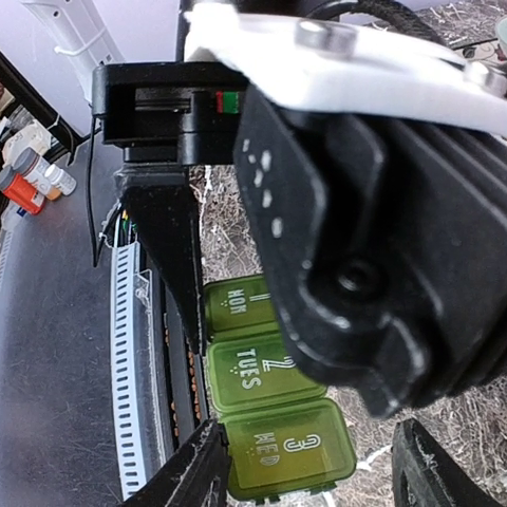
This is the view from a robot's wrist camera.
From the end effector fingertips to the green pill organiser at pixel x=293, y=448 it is 0.8 cm.
